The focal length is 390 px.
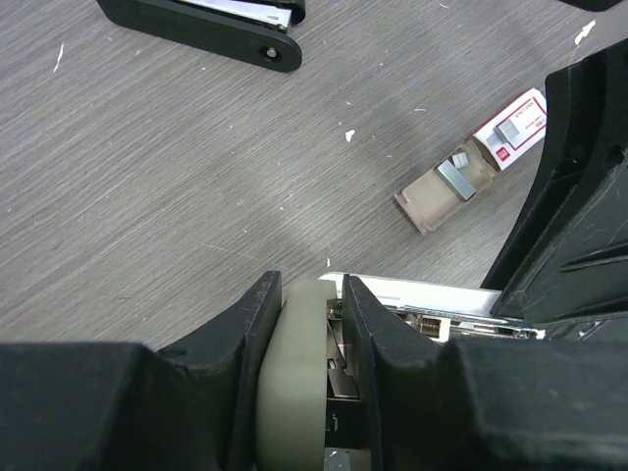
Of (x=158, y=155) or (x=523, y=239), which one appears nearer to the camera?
(x=523, y=239)

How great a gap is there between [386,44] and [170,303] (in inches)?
10.99

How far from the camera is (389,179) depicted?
0.321m

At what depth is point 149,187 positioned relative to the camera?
306 millimetres

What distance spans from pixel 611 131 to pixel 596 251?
0.148ft

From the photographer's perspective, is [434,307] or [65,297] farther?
[65,297]

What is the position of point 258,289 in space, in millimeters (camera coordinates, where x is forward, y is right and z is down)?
(120, -17, 16)

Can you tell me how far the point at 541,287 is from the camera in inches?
6.13

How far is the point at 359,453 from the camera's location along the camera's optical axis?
8.7 cm

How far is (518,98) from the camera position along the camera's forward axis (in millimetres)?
321

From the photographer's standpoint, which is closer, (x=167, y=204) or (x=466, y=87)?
(x=167, y=204)

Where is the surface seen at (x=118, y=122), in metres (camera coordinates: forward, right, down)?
(0.307, -0.157, -0.092)

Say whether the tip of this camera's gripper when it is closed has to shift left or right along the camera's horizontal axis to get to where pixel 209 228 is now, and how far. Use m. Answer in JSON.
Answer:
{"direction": "left", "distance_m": 0.082}

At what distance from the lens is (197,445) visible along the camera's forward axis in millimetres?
52

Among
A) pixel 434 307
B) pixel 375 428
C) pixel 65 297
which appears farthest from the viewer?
pixel 65 297

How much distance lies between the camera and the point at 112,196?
30.4 centimetres

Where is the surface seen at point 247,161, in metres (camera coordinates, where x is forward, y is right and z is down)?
(0.313, -0.054, -0.061)

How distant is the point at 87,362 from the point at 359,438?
2.64 inches

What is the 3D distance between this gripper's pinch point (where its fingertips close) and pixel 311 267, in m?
0.164

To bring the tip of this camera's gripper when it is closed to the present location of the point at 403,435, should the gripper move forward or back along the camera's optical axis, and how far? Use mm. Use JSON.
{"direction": "back", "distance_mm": 93}

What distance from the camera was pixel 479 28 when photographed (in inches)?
13.09

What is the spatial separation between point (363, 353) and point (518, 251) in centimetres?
13.5

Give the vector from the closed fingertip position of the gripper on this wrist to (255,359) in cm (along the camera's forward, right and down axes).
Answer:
(-6.9, -1.0, 0.9)

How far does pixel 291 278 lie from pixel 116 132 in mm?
183

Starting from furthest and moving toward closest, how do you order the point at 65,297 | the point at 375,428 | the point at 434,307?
1. the point at 65,297
2. the point at 434,307
3. the point at 375,428

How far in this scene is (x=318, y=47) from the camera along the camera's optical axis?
32.1cm
